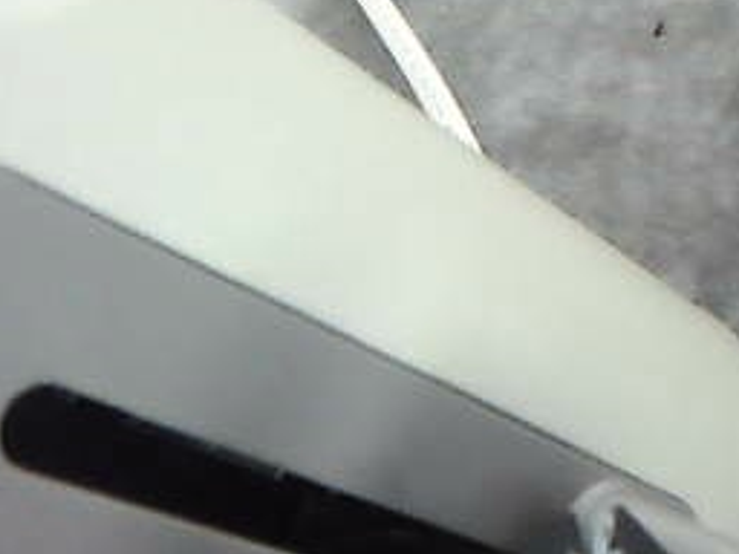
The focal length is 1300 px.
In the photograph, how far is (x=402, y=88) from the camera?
0.315 metres

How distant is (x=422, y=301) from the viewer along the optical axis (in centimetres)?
13.5

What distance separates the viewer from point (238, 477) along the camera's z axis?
13.2cm

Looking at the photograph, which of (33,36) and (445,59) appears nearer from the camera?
(33,36)

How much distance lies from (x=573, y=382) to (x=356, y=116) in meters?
0.040

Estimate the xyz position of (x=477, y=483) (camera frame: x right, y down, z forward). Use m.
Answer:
(0.011, 0.022, 0.139)

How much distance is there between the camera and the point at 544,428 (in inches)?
5.63

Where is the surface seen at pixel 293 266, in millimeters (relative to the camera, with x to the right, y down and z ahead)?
(-7, -1, 124)

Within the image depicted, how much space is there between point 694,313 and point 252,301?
0.081m

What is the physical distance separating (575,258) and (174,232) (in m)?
0.058

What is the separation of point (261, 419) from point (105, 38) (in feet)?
0.117

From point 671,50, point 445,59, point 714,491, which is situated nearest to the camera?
point 714,491

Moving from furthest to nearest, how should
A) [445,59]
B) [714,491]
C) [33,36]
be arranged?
1. [445,59]
2. [714,491]
3. [33,36]

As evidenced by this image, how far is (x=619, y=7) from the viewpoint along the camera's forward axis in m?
0.272

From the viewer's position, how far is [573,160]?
0.868 feet

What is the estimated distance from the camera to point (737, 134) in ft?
0.775

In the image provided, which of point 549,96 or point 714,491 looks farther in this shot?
point 549,96

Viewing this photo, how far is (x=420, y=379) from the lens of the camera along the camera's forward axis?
0.133 meters

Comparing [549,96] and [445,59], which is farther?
[445,59]

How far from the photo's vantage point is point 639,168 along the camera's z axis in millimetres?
250

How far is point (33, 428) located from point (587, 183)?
0.160m

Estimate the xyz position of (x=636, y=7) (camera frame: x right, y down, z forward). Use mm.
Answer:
(55, -57, 269)

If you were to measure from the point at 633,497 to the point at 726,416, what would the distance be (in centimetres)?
2.9
